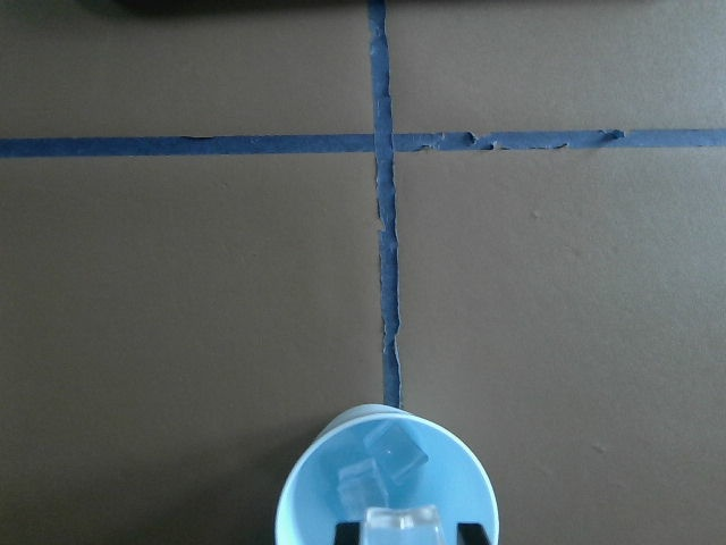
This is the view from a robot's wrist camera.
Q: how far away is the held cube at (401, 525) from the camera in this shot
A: Close to 15.9 cm.
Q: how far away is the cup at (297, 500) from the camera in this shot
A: Close to 21.7 cm.
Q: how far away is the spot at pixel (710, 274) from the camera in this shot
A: Close to 28.2 cm.
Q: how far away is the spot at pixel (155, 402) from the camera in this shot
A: Close to 25.9 cm.
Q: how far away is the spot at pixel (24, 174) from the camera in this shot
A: Close to 26.4 cm.
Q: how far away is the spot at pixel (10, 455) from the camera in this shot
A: Close to 25.3 cm.
